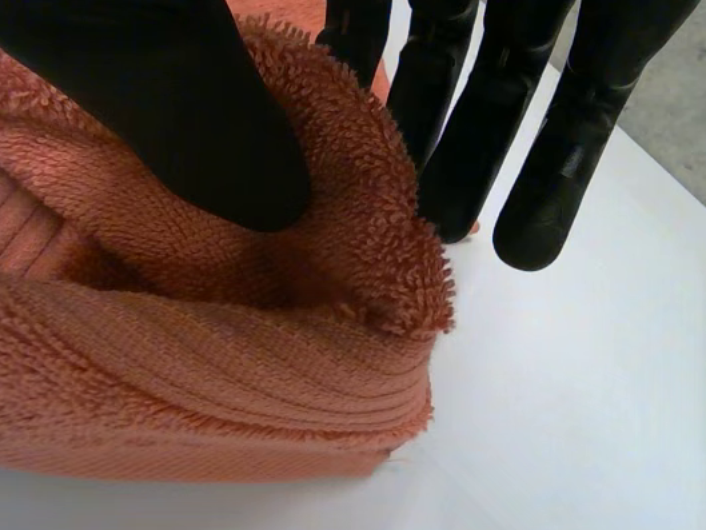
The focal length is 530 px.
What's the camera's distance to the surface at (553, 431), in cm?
21.0 cm

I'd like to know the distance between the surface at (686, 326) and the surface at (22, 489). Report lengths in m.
0.364 m

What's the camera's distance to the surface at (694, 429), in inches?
10.6 in

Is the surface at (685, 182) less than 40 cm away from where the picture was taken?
no

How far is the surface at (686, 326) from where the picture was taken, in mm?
336 mm

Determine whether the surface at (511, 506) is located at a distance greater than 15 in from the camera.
no

